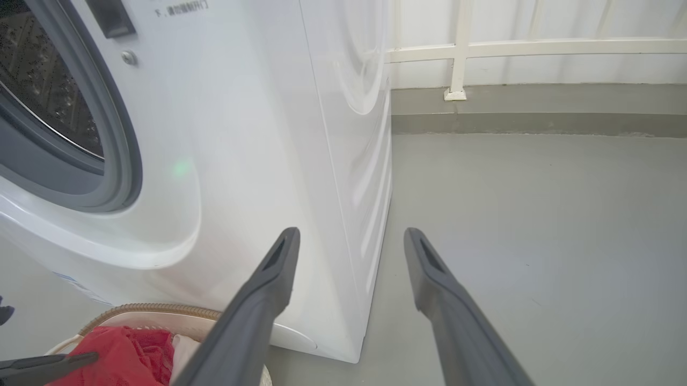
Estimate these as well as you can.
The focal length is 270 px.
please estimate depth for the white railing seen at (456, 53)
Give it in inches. 29.6 inches
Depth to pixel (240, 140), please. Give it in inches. 5.6 inches
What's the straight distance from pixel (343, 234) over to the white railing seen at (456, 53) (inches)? 29.6 inches
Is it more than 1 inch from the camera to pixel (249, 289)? yes
